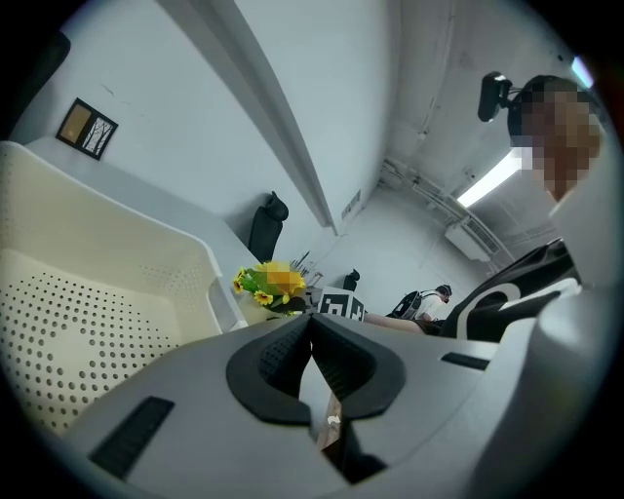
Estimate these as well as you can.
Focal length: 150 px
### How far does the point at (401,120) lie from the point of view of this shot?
The distance from the camera to the point at (401,120) is 1.333 metres.

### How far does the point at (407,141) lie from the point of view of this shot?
The distance from the camera to the point at (407,141) is 1.556 metres.

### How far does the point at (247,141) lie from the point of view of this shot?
The distance from the camera to the point at (247,141) is 0.656 metres.

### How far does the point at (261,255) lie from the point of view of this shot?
The distance from the camera to the point at (261,255) is 1.082 metres.

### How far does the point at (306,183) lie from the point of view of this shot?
The distance from the camera to the point at (306,183) is 1.282 metres.

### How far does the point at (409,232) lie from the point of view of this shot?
The distance from the camera to the point at (409,232) is 2.535 metres.

